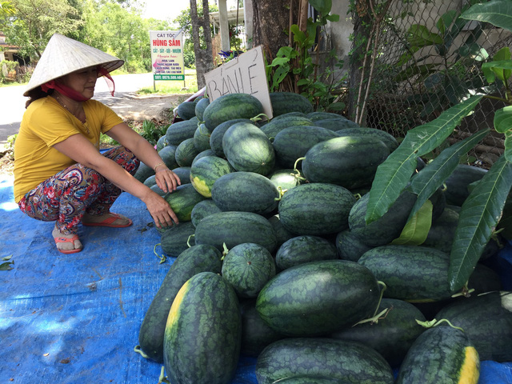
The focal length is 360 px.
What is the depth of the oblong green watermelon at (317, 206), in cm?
177.2
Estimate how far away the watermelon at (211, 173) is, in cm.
240.6
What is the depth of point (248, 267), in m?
1.573
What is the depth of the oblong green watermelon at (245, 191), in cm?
201.8
